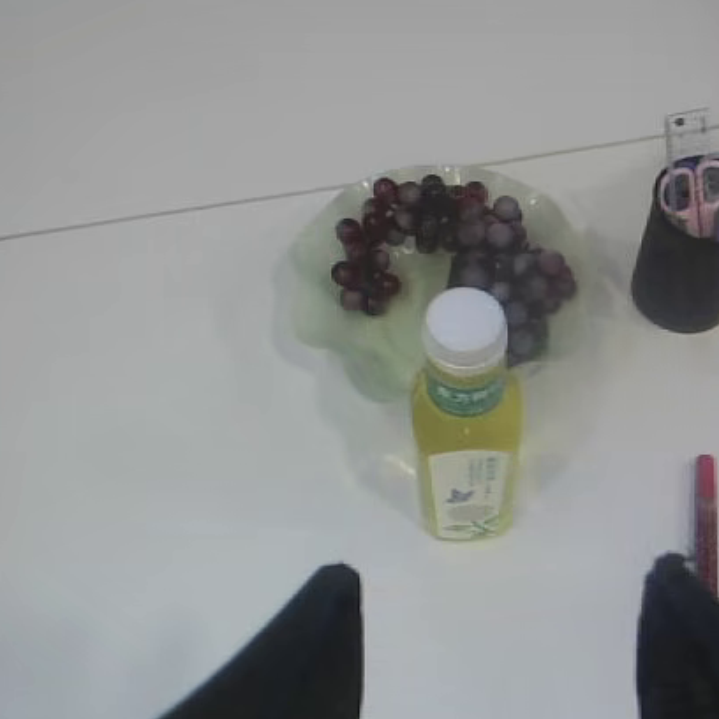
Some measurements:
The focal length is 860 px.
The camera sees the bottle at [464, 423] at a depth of 44.4 centimeters.
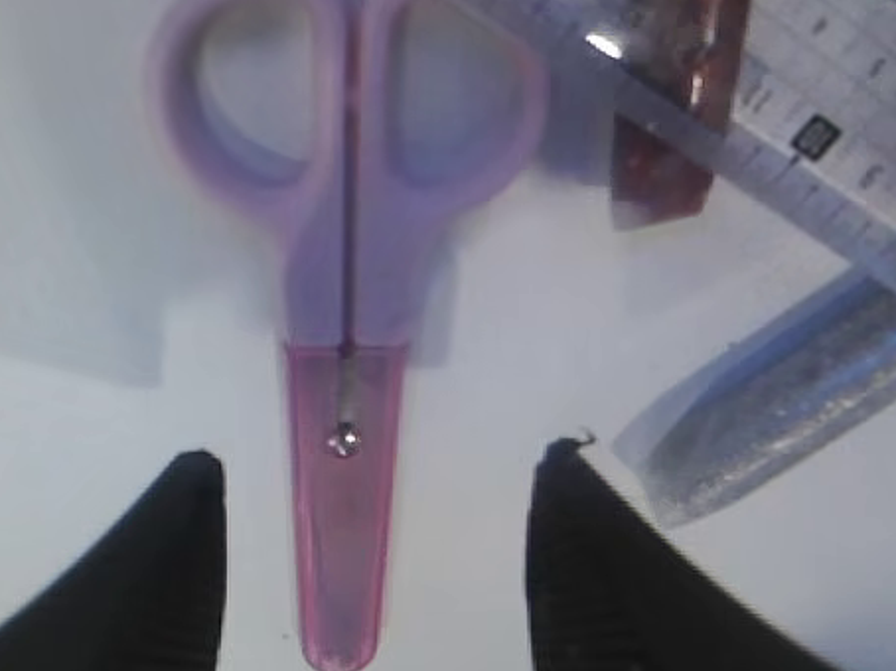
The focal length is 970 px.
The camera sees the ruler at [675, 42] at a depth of 11.8 centimeters.
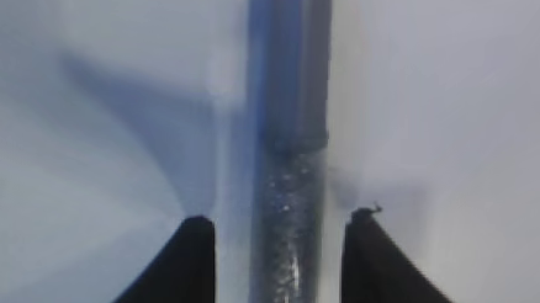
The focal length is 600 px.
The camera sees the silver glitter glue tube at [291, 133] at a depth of 11.7 centimeters.
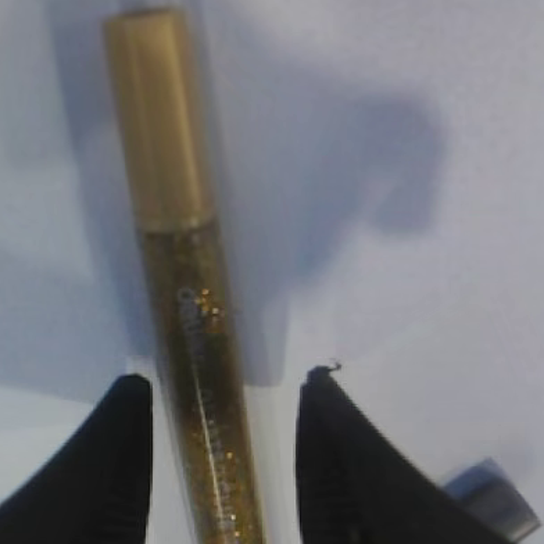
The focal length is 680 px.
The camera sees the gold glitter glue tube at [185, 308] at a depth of 11.3 centimeters.
